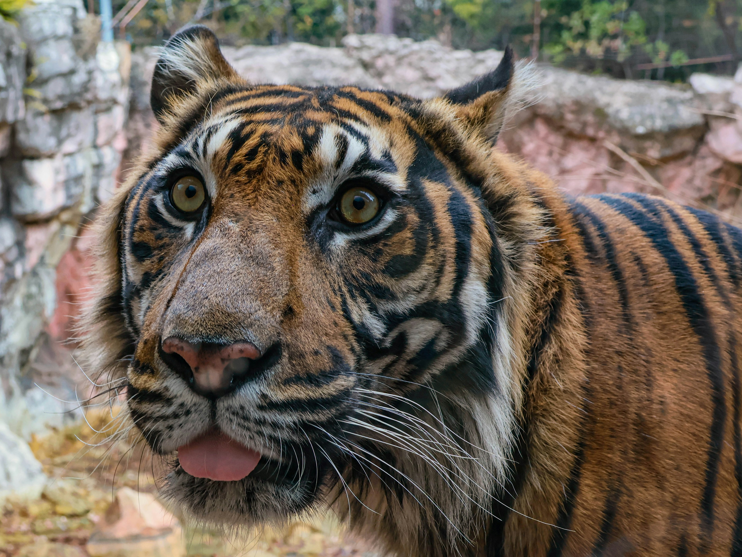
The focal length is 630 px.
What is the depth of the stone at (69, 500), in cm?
311.9
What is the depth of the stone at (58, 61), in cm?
428.5
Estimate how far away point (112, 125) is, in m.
5.23
